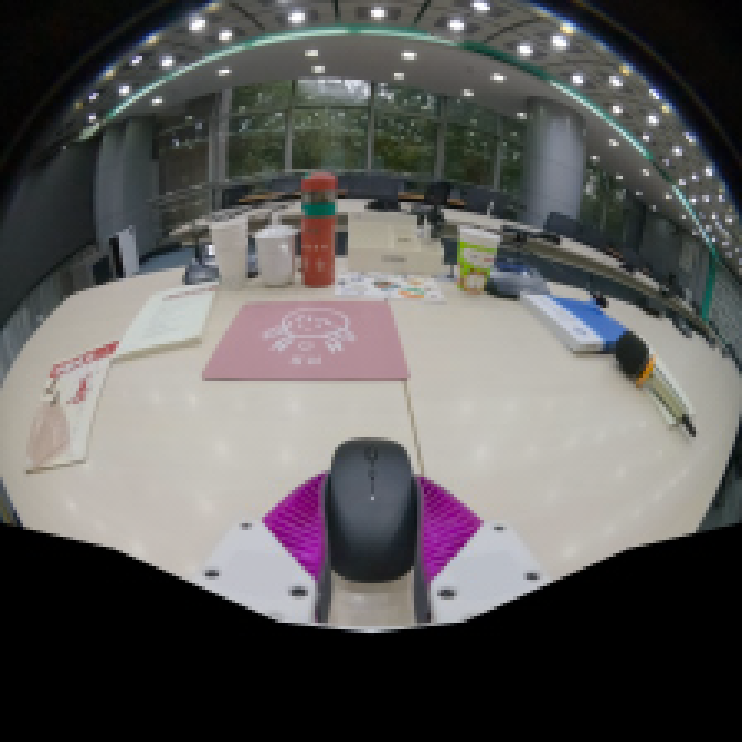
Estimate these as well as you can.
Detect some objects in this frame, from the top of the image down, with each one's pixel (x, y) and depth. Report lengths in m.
1. red thermos bottle: [319, 190], 0.432 m
2. white paper cup: [230, 240], 0.460 m
3. white lidded mug: [276, 243], 0.479 m
4. sticker sheet: [352, 283], 0.570 m
5. white notebook: [173, 316], 0.424 m
6. blue and white box: [574, 322], 0.471 m
7. pink mouse pad: [266, 339], 0.391 m

